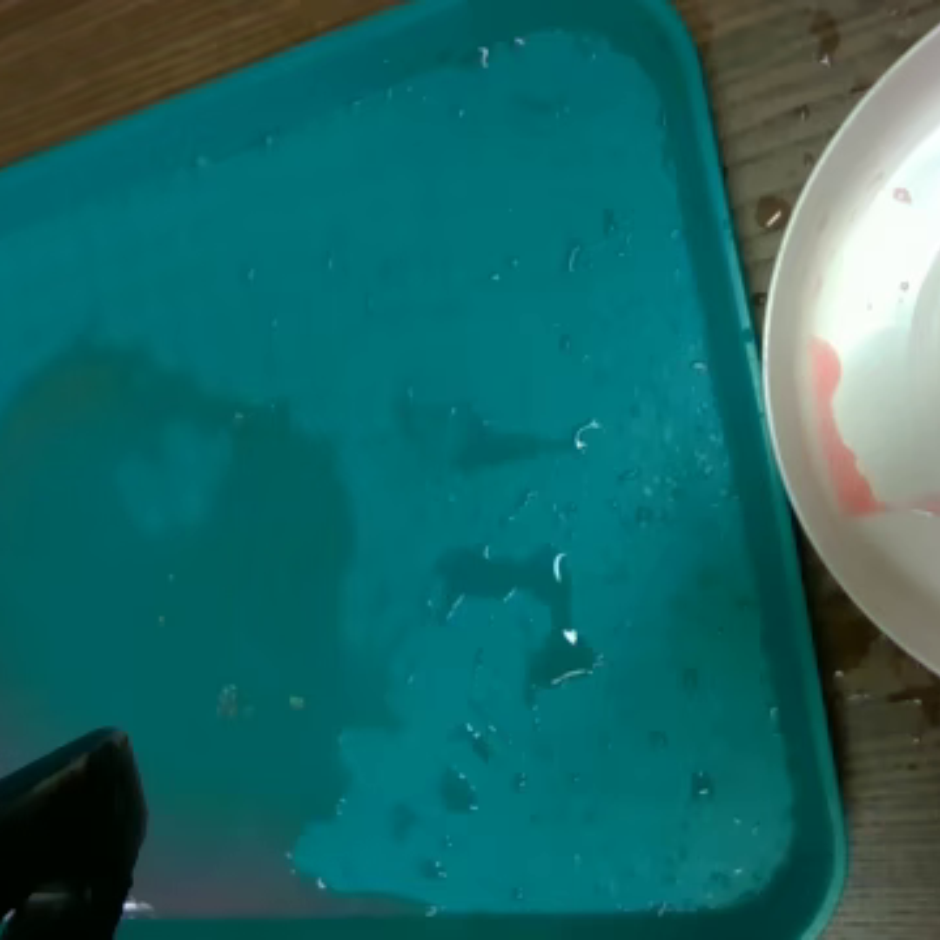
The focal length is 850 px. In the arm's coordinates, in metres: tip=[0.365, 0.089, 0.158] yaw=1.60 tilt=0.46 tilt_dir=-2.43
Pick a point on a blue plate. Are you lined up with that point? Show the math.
Blue plate: pixel (275, 473)
Where the gripper would land: (710, 546)
Gap right in the picture: about -0.151 m
Gap up in the picture: about 0.016 m
Picture right, in the arm's axes = (cos(yaw), sin(yaw)) = (cos(1.60), sin(1.60)) = (-0.029, 1.000)
Picture up, in the arm's axes = (-sin(yaw), cos(yaw)) = (-1.000, -0.029)
Move = gap right * picture right + gap up * picture up = -0.151 * (-0.029, 1.000) + 0.016 * (-1.000, -0.029) = (-0.012, -0.151) m
New position = tip + move = (0.365, 0.089) + (-0.012, -0.151) = (0.353, -0.062) m
Length of the move = sqrt((-0.012)^2 + (-0.151)^2) = 0.151 m
Lined up (within 0.02 m)? 0.151 >= 0.02, so no
